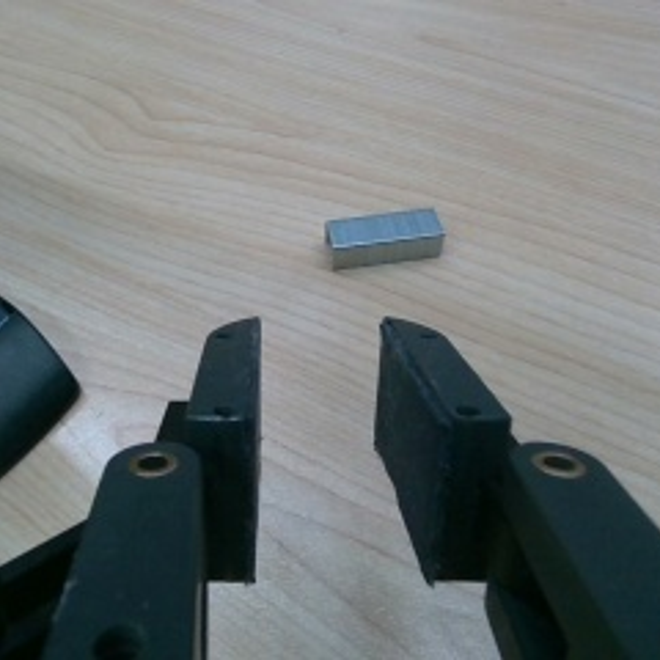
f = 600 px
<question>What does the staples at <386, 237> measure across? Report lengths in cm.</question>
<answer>approximately 1.4 cm</answer>
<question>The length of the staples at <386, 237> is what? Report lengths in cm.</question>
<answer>approximately 3.6 cm</answer>
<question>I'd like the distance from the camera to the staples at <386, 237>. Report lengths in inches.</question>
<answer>approximately 7.1 in</answer>
